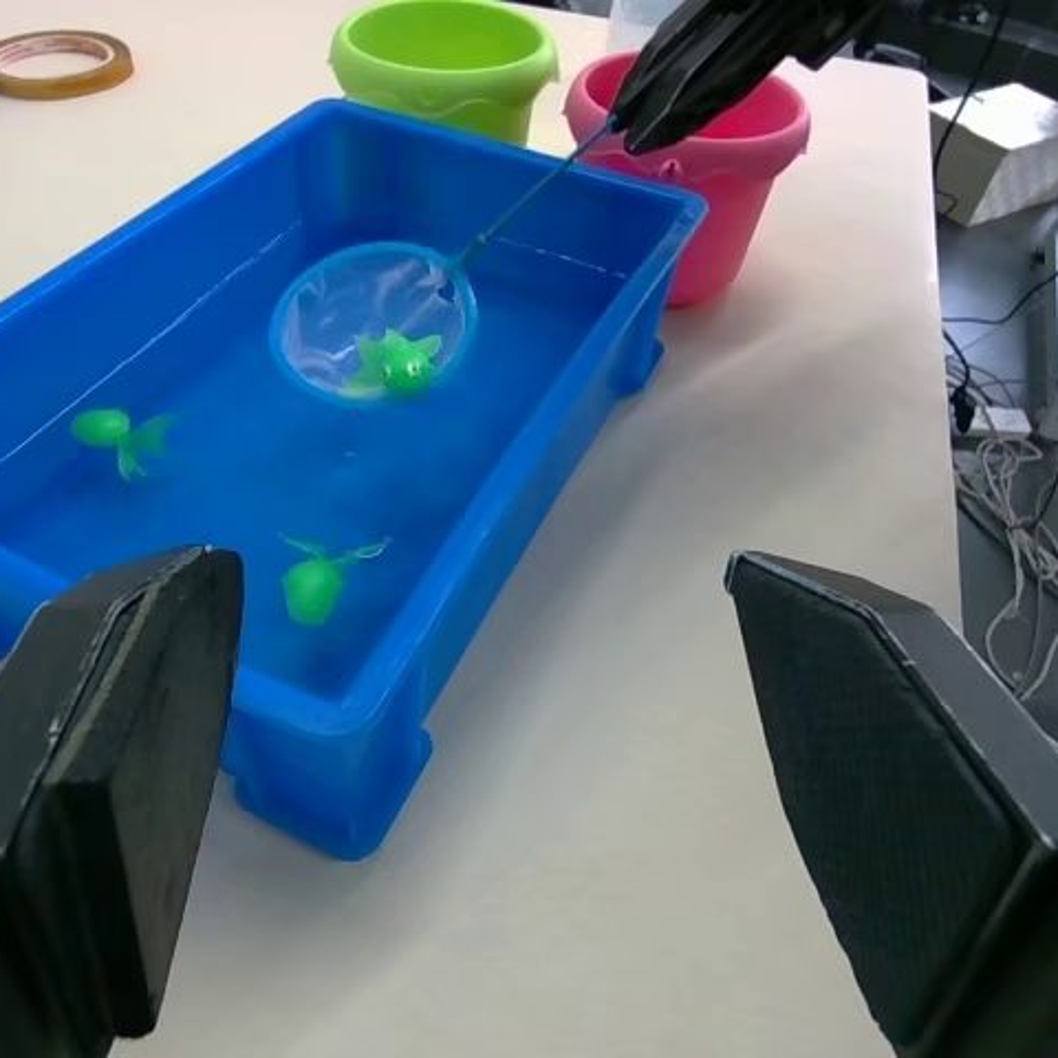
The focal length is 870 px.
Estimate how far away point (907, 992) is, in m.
0.064
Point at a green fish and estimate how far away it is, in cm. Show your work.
Location: (104, 428)
Edges: (76, 438), (163, 449)
Size in the image = √((163 − 76)² + (449 − 438)²) = 88 px
Actual size ≈ 2.9 cm
Depth = focal length × actual size ÷ size in the image = 870 × 2.9 ÷ 88 = 28.7 cm
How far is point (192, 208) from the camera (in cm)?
30.9
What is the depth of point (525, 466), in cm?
21.8
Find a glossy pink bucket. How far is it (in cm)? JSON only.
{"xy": [732, 164], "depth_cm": 32.8}
